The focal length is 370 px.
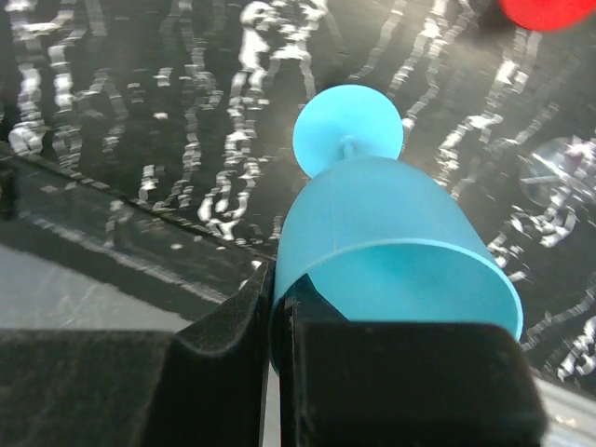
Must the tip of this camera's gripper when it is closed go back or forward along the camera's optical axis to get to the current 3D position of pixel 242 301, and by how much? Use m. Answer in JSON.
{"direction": "back", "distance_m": 0.051}

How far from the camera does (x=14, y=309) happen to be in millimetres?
485

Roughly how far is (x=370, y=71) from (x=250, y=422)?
279 mm

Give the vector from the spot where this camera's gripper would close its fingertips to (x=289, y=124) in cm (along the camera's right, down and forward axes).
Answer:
(0.0, -10.6, 16.9)

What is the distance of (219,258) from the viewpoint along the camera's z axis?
39.5cm

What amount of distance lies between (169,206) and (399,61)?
0.25 m

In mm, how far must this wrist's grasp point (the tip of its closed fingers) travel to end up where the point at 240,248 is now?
241

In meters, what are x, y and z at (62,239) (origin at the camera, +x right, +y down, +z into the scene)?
(-0.271, 0.015, 0.417)

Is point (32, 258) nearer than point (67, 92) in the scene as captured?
No

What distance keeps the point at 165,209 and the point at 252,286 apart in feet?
0.97

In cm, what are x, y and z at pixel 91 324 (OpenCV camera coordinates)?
(-26.9, 12.7, 47.3)

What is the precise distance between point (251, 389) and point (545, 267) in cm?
35.6

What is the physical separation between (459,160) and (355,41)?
0.426ft

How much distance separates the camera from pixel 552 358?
38.0cm

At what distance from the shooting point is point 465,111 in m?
0.29

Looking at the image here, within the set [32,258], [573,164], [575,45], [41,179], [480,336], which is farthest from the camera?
[32,258]

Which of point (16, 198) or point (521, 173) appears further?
point (16, 198)

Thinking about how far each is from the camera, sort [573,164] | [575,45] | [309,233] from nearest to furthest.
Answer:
[309,233] → [575,45] → [573,164]

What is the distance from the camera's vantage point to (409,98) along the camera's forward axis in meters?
0.29

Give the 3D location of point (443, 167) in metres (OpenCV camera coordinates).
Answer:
(0.124, -0.051, 0.313)

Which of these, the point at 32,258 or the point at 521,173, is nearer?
the point at 521,173

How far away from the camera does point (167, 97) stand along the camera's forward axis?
325mm

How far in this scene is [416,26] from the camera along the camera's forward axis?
27.1cm

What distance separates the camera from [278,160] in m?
0.33

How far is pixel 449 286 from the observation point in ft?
0.47

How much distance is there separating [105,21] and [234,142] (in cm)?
14.4

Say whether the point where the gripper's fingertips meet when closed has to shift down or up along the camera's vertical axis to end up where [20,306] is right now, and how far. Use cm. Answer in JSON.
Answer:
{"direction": "down", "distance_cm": 8.9}
